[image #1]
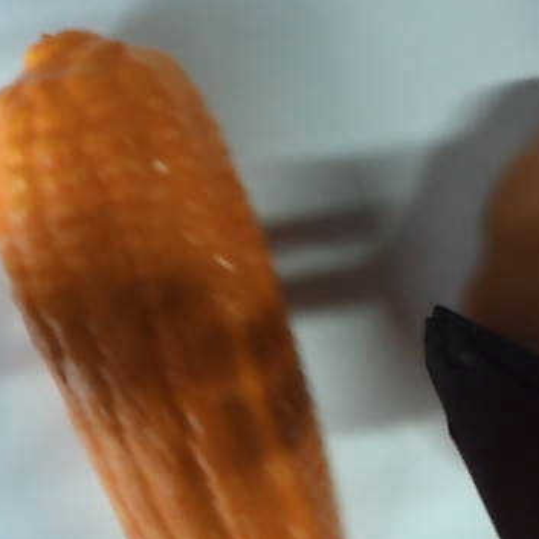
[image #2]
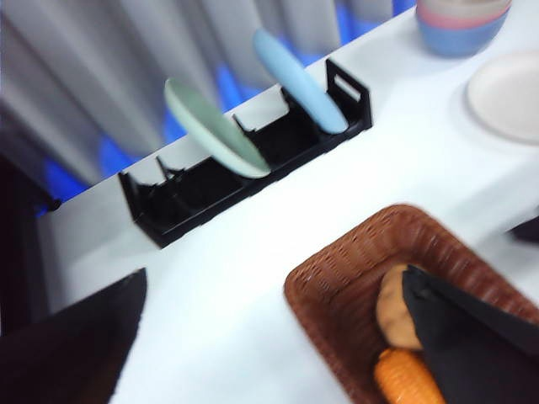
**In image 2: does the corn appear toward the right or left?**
right

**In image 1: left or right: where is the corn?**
left

